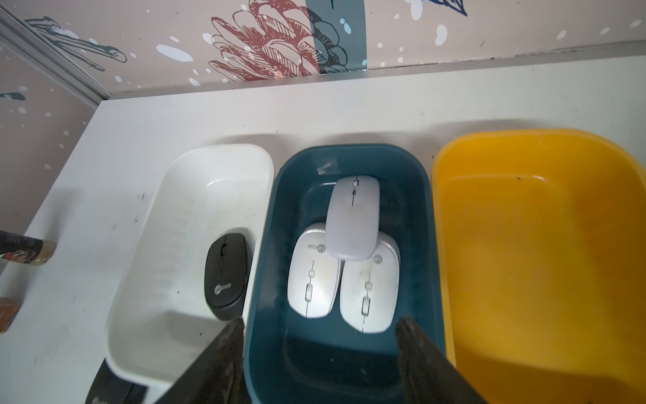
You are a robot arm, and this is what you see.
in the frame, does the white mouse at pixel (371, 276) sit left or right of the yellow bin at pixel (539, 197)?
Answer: left
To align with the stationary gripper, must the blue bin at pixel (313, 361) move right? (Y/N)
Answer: Y
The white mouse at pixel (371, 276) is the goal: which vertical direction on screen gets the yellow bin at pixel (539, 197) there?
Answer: down
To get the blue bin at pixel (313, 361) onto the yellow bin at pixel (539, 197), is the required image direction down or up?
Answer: up
